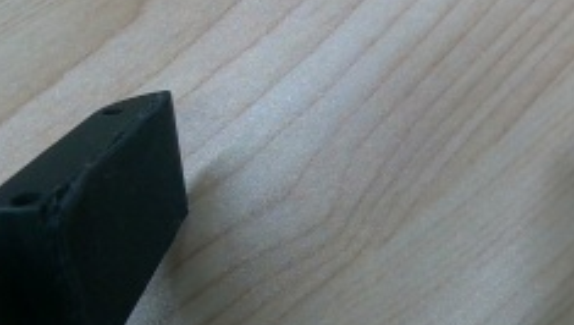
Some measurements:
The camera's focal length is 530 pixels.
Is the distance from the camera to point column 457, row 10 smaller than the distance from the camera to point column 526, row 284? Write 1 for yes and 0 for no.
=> 0
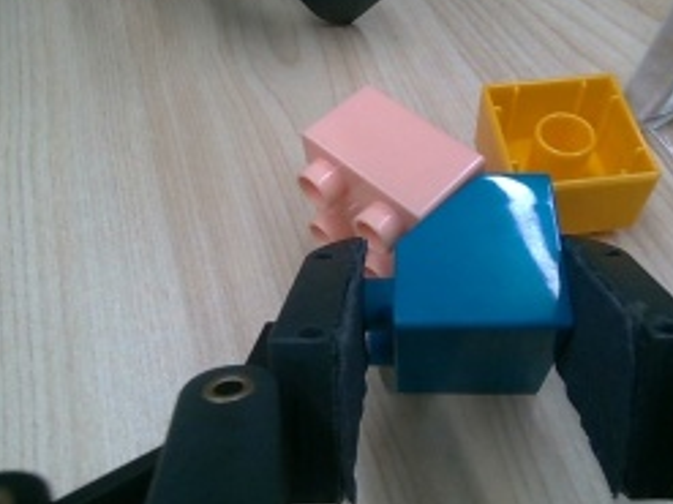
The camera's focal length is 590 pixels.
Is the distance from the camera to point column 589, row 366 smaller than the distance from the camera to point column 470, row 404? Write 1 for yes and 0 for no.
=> 1
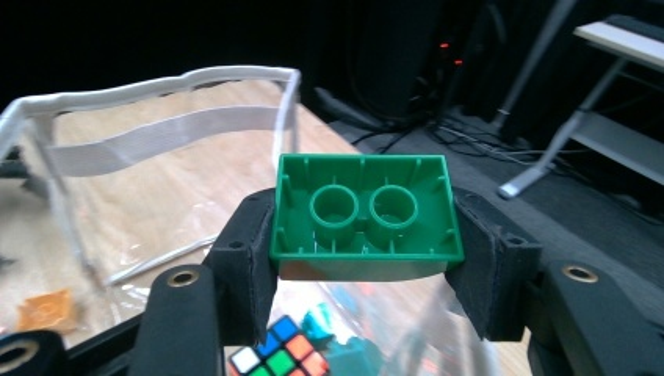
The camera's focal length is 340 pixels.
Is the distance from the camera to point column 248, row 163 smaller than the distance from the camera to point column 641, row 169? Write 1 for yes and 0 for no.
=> 1
